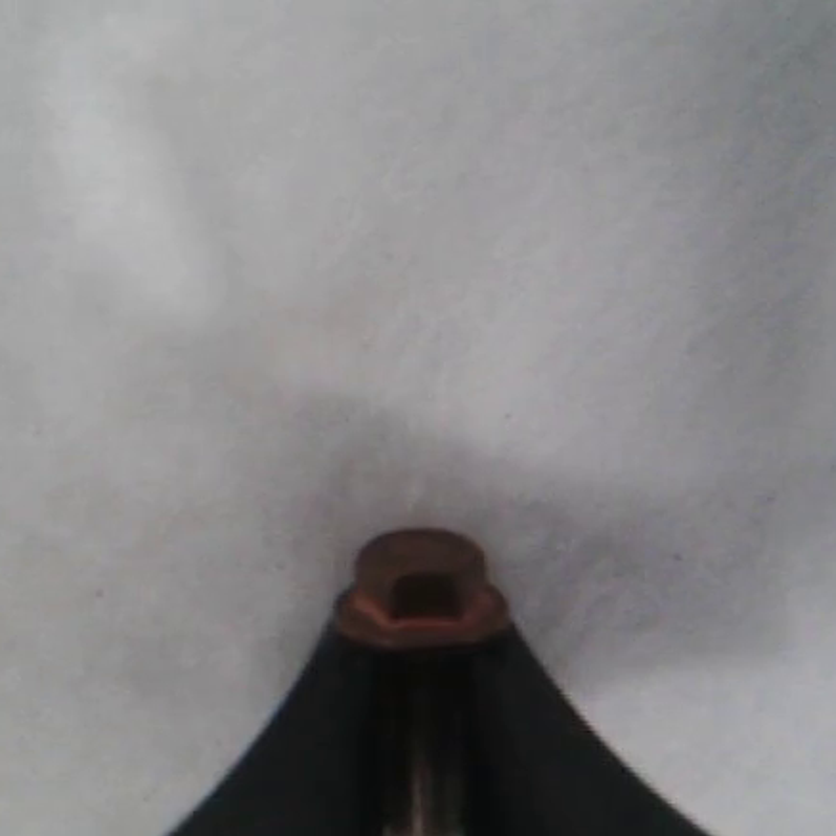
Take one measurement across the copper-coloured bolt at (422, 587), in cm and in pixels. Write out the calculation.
Real size ≈ 1.8 cm
Opposite edges: (342, 595), (487, 582)
Apparent size = sqrt((487 - 342)^2 + (595 - 582)^2) = 146 px
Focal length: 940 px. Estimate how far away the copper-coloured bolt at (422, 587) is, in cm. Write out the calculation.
Depth = focal length * real size / apparent size = 940 * 1.8 / 146 = 11.6 cm
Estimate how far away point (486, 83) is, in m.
0.113
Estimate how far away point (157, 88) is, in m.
0.110
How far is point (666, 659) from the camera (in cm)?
12.7
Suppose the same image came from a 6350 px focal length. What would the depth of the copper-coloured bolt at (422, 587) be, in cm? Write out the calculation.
Depth = focal length * real size / apparent size = 6350 * 1.8 / 146 = 78.3 cm
